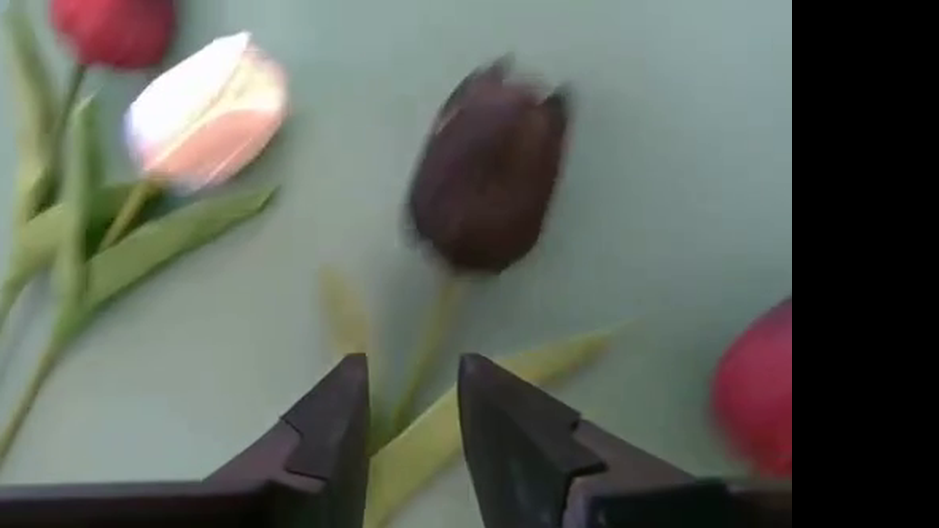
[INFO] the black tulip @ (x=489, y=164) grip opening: 31 mm
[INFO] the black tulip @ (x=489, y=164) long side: 43 mm
